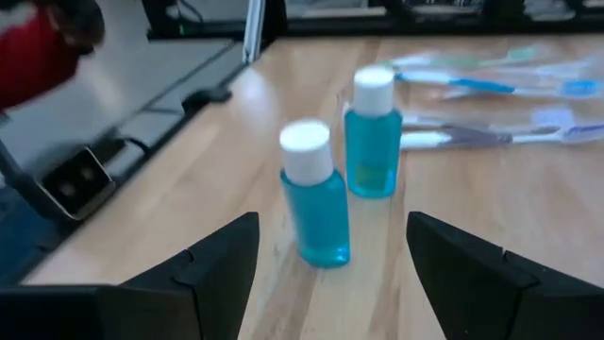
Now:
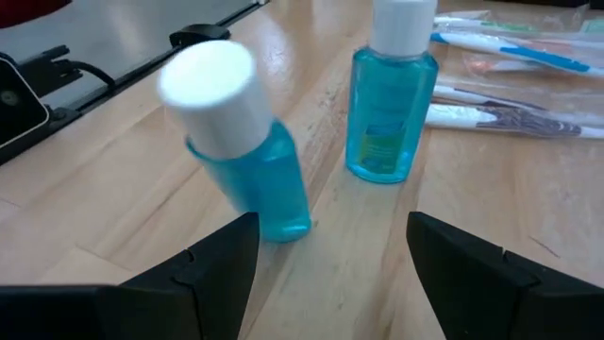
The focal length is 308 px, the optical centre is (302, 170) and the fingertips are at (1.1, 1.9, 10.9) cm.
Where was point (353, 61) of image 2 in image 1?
[344, 119]
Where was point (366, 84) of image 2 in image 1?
[356, 134]
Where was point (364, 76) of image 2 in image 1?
[354, 129]
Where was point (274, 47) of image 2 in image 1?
[269, 100]
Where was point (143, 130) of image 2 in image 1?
[183, 186]
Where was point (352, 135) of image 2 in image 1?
[350, 167]
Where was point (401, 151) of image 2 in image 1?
[387, 173]
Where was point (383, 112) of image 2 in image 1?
[371, 151]
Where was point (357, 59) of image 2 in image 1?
[347, 118]
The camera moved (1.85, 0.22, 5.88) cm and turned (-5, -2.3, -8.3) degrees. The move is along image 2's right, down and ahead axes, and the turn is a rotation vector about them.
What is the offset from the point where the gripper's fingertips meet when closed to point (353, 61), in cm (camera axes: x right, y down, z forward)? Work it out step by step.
Same point in image 1: (344, 119)
Lens distortion: small
With the camera's turn undone = (344, 119) rotated by (5, 2.3, 8.3) degrees = (367, 98)
Shift in y = 98 − 61 = 37 px
Pixels from centre = 98 − 170 = -72 px
Depth = (focal length × move down − pixels from centre × move ahead) / shift = (308 × 0.22 − (-72) × 5.88) / 37 = (67.76 − (-423.36)) / 37 = 491.12 / 37 = 13.3 cm
Right of the camera = (x − centre x) × depth / focal length = (353 − 302) × 13.3 / 308 = 2.2 cm
Down from the camera = (y − centre y) × depth / focal length = (61 − 170) × 13.3 / 308 = -4.7 cm
Offset = (right, down, depth) − fingertips = (2.2, -4.7, 13.3) − (1.1, 1.9, 10.9) = (1.1, -6.6, 2.4) cm
Between the fingers? no
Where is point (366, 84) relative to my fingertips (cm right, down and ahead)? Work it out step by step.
Same point in image 1: (356, 134)
Lens distortion: small
With the camera's turn undone = (356, 134) rotated by (5, 2.3, 8.3) degrees = (376, 115)
Shift in y = 115 − 84 = 31 px
Pixels from centre = 115 − 170 = -55 px
Depth = (focal length × move down − pixels from centre × move ahead) / shift = (308 × 0.22 − (-55) × 5.88) / 31 = (67.76 − (-323.4)) / 31 = 391.16 / 31 = 12.6 cm
Right of the camera = (x − centre x) × depth / focal length = (366 − 302) × 12.6 / 308 = 2.6 cm
Down from the camera = (y − centre y) × depth / focal length = (84 − 170) × 12.6 / 308 = -3.5 cm
Offset = (right, down, depth) − fingertips = (2.6, -3.5, 12.6) − (1.1, 1.9, 10.9) = (1.5, -5.4, 1.7) cm
Between the fingers? no
